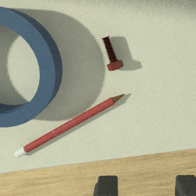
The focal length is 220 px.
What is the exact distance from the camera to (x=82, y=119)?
212 mm

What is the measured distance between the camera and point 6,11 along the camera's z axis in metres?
0.174

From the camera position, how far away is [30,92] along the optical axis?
21.7 cm

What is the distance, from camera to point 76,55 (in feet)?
0.664

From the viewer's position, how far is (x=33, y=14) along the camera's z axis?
0.196m

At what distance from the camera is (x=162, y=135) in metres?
0.218

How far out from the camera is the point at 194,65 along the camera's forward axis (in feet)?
0.637

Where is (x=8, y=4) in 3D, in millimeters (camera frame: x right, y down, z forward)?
(-76, -80, 195)

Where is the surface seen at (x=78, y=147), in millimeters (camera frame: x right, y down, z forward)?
(-19, 51, 230)

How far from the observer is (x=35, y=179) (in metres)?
1.035

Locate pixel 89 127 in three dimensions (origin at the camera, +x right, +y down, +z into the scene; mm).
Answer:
(-8, 30, 222)

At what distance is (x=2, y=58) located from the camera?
0.689 feet
